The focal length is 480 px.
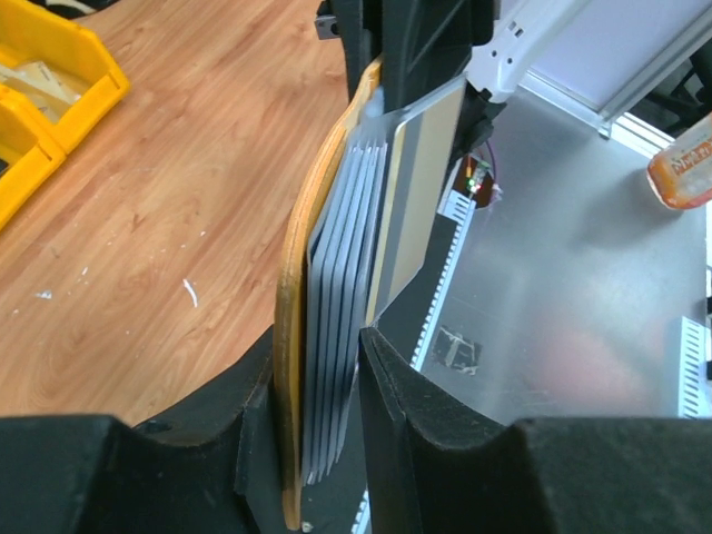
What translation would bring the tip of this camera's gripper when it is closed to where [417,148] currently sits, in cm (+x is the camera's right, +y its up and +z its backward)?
(3.2, 6.2, -2.4)

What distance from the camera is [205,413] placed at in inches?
3.07

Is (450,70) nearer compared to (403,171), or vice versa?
(403,171)

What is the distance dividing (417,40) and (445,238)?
1.539ft

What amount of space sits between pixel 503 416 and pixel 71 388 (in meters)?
0.445

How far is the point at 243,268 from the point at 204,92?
0.252 metres

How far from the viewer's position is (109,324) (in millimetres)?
451

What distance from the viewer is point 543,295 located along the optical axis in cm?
64.0

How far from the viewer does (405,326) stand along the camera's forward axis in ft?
1.814

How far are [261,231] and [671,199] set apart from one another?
2.129 feet

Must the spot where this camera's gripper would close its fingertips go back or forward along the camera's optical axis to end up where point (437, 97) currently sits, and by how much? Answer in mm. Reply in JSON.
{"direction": "forward", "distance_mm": 30}

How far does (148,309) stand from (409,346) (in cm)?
28.2

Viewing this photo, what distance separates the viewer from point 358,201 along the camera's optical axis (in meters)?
0.129

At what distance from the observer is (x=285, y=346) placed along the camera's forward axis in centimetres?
11.6

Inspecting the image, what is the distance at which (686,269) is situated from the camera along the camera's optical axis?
2.464 feet

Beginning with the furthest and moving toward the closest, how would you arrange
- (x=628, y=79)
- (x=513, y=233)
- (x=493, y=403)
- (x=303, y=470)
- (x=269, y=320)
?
1. (x=628, y=79)
2. (x=513, y=233)
3. (x=493, y=403)
4. (x=269, y=320)
5. (x=303, y=470)

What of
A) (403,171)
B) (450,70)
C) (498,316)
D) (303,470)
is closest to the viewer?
(303,470)

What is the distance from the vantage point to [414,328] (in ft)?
1.823

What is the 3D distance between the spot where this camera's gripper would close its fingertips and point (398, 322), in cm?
41.0

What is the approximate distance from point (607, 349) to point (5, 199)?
2.323 feet

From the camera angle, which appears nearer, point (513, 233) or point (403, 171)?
point (403, 171)

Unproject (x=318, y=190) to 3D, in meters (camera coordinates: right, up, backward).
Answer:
(-0.010, 0.020, -0.125)

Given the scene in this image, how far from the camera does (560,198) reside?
73.1 cm

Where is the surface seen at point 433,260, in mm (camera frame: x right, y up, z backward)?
(95, 8, -604)

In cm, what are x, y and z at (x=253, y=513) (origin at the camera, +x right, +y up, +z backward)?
(-1.7, -3.9, -7.5)

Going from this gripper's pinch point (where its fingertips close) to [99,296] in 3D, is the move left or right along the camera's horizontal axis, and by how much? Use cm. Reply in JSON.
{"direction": "left", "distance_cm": 24.4}

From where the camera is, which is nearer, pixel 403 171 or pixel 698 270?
pixel 403 171
